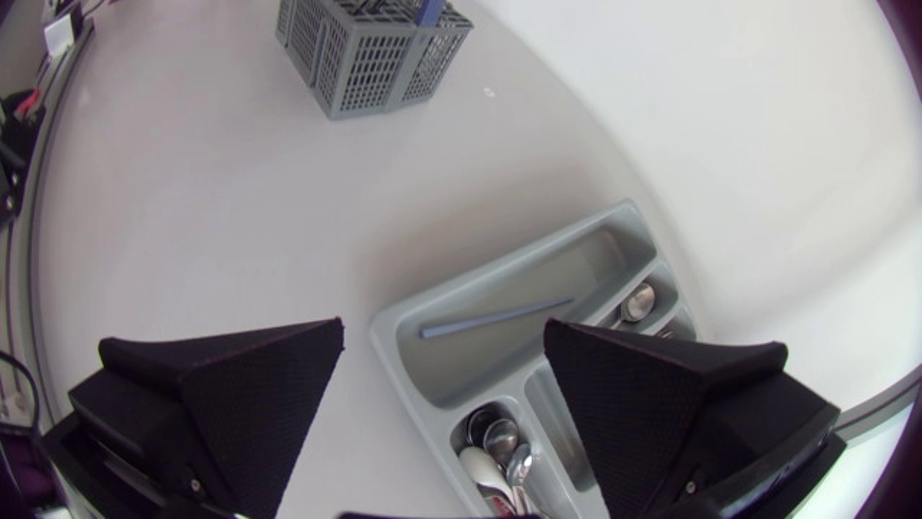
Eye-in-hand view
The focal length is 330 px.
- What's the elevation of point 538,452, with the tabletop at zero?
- 3.6 cm
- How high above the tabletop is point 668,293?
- 4.7 cm
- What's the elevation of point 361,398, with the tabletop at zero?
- 0.0 cm
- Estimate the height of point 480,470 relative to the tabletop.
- 1.7 cm
